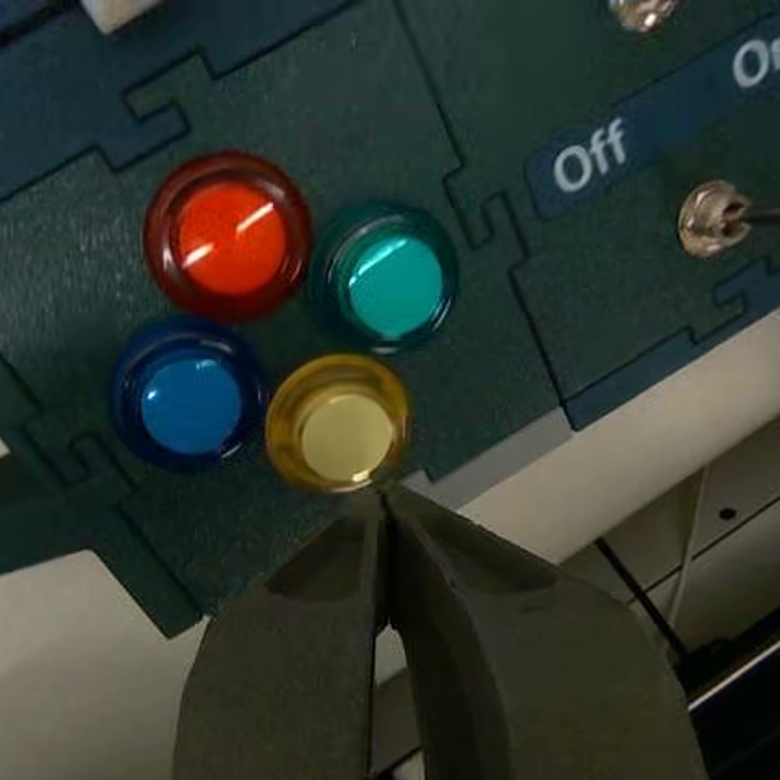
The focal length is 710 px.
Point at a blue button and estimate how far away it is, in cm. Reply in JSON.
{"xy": [190, 395], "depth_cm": 14.3}
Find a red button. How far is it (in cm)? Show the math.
Location: (228, 238)
Endpoints: (147, 215), (309, 256)
Apparent size = sqrt((309 - 147)**2 + (256 - 215)**2) = 167 px
True size ~ 3.2 cm
Depth = focal length * true size / apparent size = 710 * 3.2 / 167 = 13.6 cm
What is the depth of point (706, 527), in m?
0.420
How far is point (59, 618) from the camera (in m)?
0.254
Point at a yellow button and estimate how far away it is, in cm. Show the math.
Location: (338, 426)
Endpoints: (265, 423), (410, 423)
Apparent size = 410 - 265 = 145 px
True size ~ 3.3 cm
Depth = focal length * true size / apparent size = 710 * 3.3 / 145 = 16.2 cm
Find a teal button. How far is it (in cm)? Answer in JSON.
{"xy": [385, 278], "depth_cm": 14.4}
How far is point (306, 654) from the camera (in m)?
0.075
